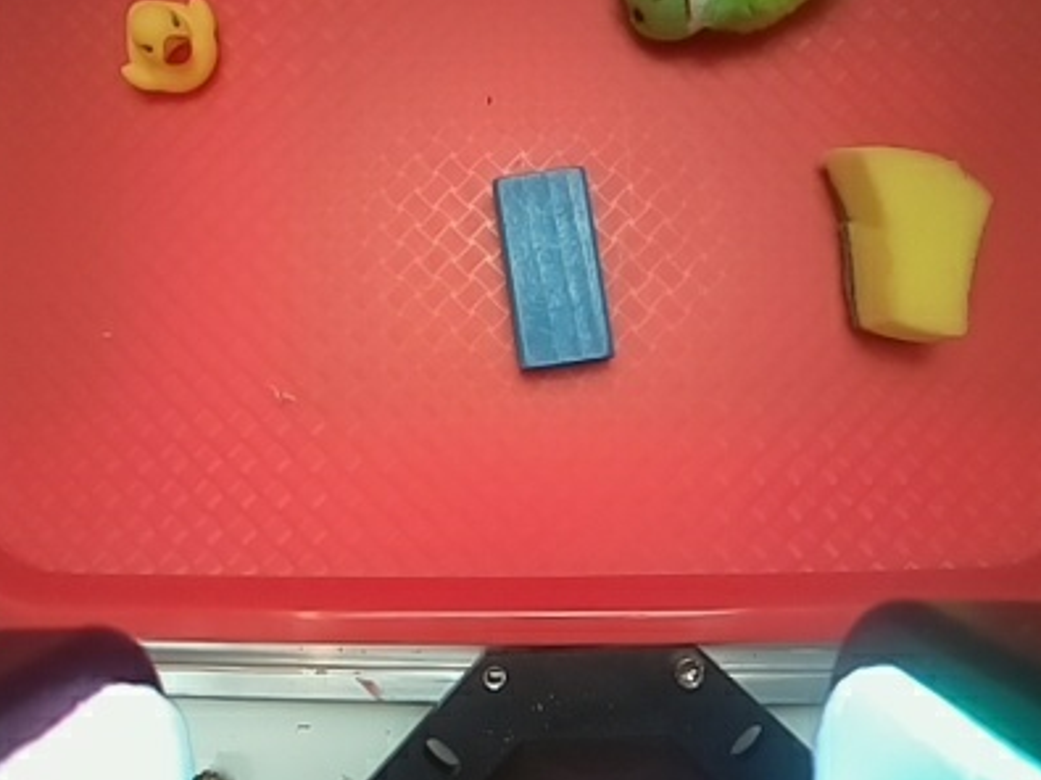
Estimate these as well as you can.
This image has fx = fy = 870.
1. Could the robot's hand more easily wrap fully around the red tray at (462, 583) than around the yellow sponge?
no
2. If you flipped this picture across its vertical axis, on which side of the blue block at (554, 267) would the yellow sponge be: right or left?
left
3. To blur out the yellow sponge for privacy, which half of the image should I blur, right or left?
right
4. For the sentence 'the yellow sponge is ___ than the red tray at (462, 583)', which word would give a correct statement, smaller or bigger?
smaller
